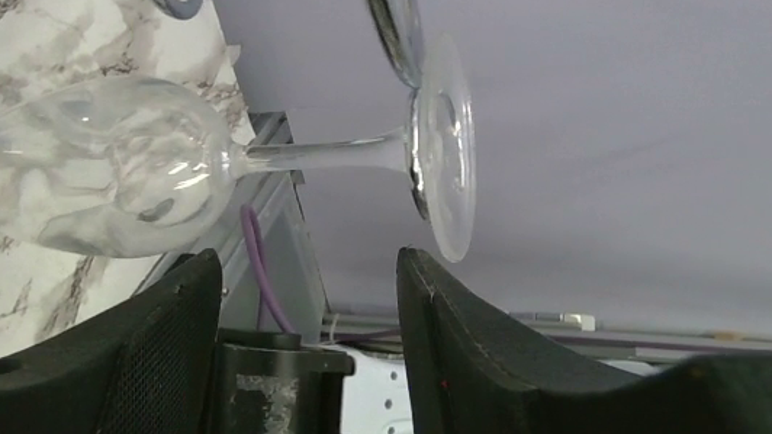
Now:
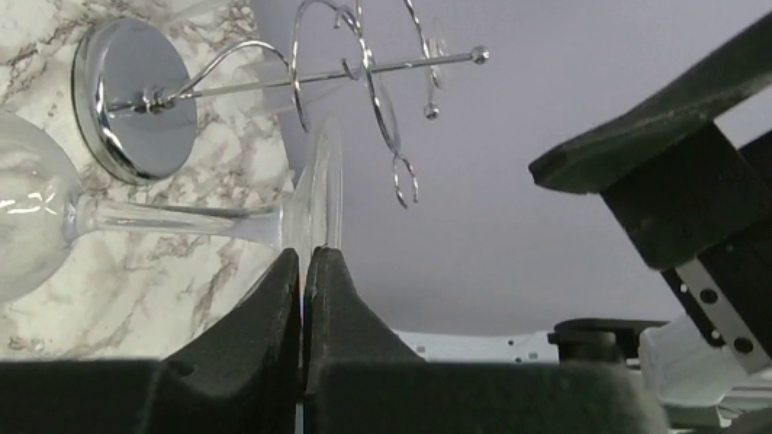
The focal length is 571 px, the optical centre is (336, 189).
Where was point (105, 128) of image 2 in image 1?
out of view
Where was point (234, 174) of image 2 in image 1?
[112, 73]
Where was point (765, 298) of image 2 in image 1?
moved
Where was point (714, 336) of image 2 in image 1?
moved
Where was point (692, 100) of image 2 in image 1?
moved
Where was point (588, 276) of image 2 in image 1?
[672, 211]
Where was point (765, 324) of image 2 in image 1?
moved
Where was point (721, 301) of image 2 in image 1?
moved
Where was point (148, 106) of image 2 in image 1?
out of view
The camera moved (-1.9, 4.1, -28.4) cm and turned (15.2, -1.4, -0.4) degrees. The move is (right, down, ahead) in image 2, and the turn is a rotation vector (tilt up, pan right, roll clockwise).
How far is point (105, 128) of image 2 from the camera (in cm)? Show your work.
In image 1: out of view, so can't triangulate
Estimated depth ≈ 45.7 cm
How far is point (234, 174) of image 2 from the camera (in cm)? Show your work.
In image 1: (112, 73)
Lens distortion: small
Without the rotation = (112, 73) rotated by (-15.2, 1.4, 0.4) degrees = (132, 225)
Disparity in x = 132 - 234 = -102 px
Pixels from centre = 132 - 336 = -204 px
Depth = (focal length · move right - pixels from centre · move ahead) / disparity = (571 · (-1.9) - (-204) · (-28.4)) / (-102) = (-1084.9 - 5793.6) / (-102) = -6878.5 / (-102) = 67.4 cm
